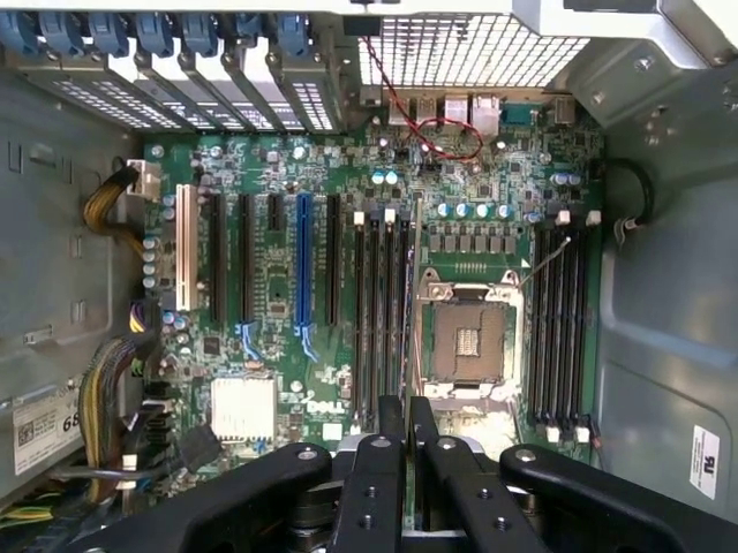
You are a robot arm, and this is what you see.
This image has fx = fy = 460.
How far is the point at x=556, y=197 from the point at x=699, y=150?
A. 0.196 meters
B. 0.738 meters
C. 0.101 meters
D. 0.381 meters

C.

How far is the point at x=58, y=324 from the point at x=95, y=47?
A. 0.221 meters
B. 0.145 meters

B.

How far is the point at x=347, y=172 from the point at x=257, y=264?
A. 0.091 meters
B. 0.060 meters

A.

